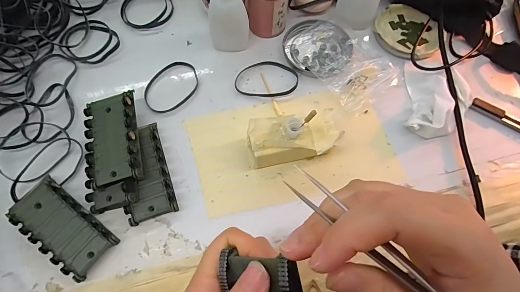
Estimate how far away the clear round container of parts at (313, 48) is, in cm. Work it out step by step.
Opposite edges: (282, 48), (353, 48)
Physical size ≈ 8.2 cm
Apparent size = 353 - 282 = 71 px
Focal length ≈ 300 px
Depth = focal length · physical size / apparent size = 300 · 8.2 / 71 = 34.6 cm
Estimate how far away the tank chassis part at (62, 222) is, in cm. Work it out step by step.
Opposite edges: (24, 195), (95, 261)
Physical size ≈ 8.5 cm
Apparent size = √((95 - 24)² + (261 - 195)²) = 97 px
Depth = focal length · physical size / apparent size = 300 · 8.5 / 97 = 26.3 cm
